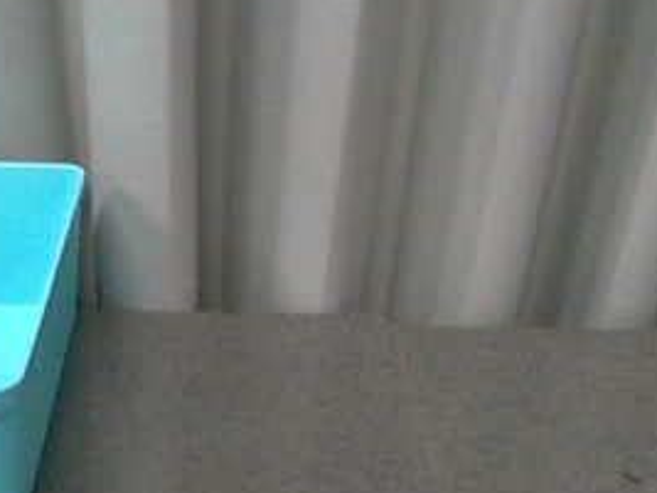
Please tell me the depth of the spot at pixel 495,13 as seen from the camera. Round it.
The camera is 60 cm from the spot at pixel 495,13.
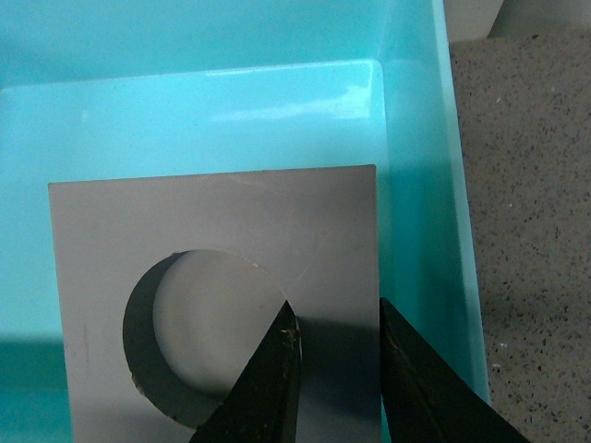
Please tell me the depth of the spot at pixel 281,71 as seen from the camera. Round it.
The camera is 26 cm from the spot at pixel 281,71.
